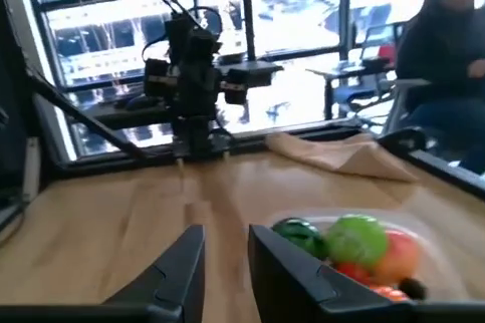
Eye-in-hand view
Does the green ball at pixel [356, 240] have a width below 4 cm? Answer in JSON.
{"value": false}

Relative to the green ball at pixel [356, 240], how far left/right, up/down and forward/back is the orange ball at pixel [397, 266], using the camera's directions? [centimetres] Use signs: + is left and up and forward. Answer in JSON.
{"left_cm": -4.3, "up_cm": -2.6, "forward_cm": 1.0}

